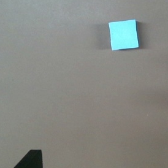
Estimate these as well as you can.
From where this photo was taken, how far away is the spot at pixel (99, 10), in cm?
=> 56.0 centimeters.
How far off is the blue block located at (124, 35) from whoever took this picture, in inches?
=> 19.8 inches.
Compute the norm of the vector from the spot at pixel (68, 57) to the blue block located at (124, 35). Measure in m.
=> 0.163 meters.
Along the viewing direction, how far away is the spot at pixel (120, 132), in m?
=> 0.619 meters.
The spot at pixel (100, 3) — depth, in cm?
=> 55.6 centimeters.
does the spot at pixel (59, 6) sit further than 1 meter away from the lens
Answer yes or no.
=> No.
